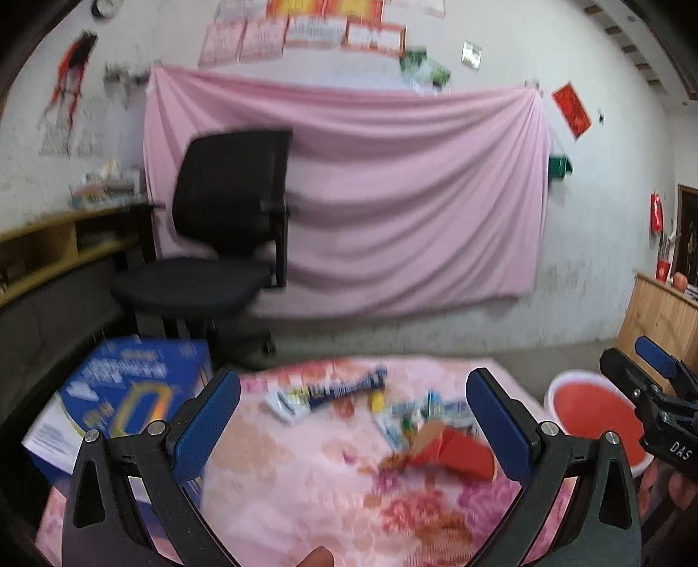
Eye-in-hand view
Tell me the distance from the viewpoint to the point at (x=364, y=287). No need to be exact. Looks like 109cm.
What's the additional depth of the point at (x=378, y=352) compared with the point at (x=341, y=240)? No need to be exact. 26cm more distance.
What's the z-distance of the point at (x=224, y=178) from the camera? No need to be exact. Approximately 81cm.
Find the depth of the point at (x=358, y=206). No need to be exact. I'd estimate 98cm.
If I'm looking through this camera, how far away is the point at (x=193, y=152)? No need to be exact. That's 79cm.
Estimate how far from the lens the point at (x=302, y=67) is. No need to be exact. Maybe 80cm.
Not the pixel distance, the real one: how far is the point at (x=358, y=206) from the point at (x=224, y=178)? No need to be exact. roughly 51cm
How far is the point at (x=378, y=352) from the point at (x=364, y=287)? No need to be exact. approx 38cm
